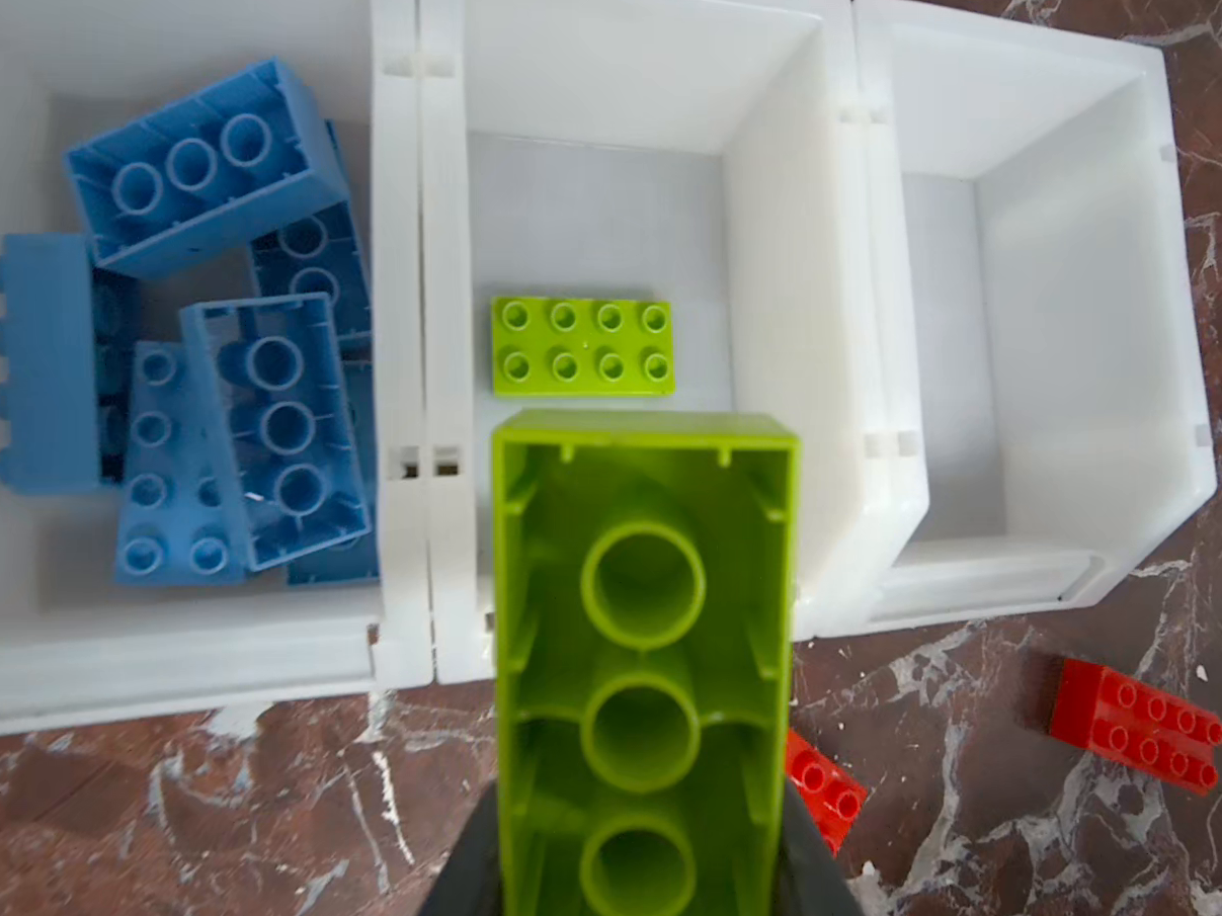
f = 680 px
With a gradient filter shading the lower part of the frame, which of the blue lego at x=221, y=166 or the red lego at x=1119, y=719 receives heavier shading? The red lego
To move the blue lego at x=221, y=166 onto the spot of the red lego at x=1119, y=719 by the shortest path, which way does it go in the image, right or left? Right
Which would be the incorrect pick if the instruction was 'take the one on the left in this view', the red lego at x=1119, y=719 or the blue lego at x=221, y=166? The red lego
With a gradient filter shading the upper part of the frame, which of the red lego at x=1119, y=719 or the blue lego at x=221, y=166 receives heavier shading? The blue lego
